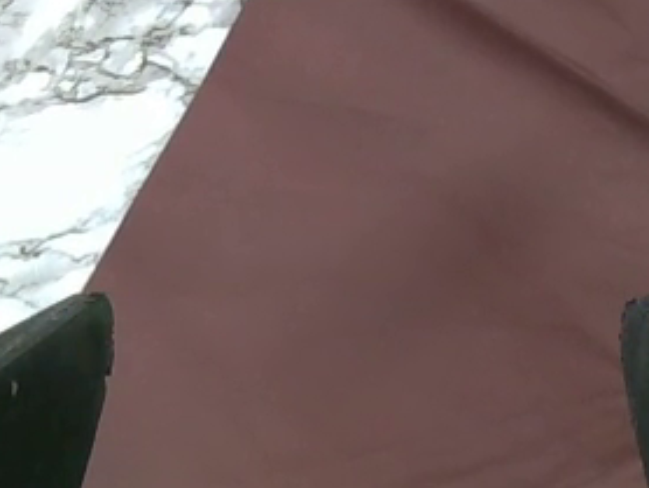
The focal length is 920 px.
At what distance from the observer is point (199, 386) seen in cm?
41.0

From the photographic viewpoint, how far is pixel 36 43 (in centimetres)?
40.9

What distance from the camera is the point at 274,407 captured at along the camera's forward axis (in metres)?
0.409

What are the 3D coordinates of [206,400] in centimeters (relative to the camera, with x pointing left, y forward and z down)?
(5.1, 41.0, 6.8)

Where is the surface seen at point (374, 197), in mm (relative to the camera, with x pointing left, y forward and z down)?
(-22, 400, -21)

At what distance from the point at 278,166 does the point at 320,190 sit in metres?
0.021

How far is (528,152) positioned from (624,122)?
0.044 meters

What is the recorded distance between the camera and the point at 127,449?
0.413 meters

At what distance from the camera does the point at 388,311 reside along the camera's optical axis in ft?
1.322

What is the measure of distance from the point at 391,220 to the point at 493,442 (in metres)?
0.108

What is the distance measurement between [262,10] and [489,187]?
12.6 centimetres

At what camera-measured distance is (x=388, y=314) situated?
0.403 meters

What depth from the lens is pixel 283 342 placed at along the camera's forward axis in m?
0.407

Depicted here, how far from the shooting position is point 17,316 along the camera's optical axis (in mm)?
417

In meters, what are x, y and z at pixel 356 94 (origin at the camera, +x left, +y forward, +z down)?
(-0.014, 0.398, -0.065)

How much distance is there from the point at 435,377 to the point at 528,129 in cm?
11.6

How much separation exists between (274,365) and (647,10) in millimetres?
227

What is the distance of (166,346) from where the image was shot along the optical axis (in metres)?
0.410
